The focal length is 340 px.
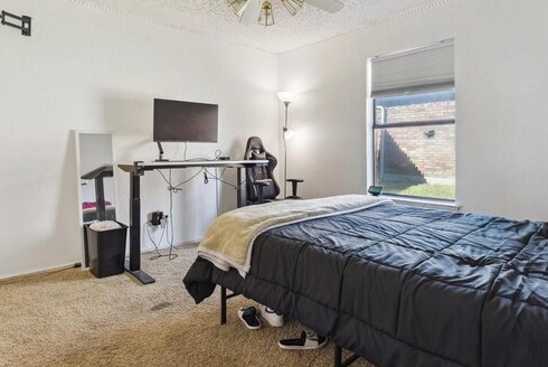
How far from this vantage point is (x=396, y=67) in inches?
146

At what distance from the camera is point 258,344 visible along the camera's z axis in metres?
1.97

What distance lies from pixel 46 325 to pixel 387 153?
3.54 metres

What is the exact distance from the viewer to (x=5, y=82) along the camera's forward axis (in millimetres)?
2861

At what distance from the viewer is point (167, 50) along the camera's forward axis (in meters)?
3.81

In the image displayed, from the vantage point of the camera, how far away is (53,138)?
10.3ft

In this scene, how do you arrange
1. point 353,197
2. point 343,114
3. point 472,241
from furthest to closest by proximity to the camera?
point 343,114, point 353,197, point 472,241

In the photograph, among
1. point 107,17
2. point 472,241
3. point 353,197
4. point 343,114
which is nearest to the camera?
point 472,241

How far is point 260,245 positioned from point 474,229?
121 centimetres

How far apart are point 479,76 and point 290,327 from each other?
108 inches

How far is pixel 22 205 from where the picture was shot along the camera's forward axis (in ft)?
9.85

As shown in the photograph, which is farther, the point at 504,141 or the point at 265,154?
the point at 265,154

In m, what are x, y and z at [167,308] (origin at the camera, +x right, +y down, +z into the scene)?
(-0.77, 0.89, 2.45)

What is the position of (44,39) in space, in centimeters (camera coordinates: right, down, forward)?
(-210, -132, 303)

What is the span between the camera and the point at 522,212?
2914 mm

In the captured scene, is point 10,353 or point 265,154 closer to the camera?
point 10,353

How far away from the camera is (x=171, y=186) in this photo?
12.9 feet

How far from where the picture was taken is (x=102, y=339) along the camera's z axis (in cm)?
204

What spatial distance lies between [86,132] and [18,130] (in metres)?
0.53

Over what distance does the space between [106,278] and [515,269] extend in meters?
3.01

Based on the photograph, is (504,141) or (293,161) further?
(293,161)

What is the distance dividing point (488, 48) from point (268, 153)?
8.42 ft

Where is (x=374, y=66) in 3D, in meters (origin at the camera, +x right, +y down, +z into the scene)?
(1.17, -1.37, 3.91)
